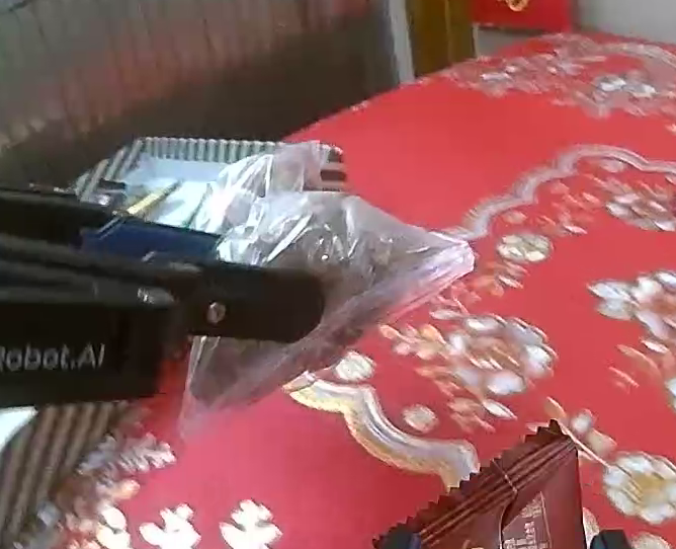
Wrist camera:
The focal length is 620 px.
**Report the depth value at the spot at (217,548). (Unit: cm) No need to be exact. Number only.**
21

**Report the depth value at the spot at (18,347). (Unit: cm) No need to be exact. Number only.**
9

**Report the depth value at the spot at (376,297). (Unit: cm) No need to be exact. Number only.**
17

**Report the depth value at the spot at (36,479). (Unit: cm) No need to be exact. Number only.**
25

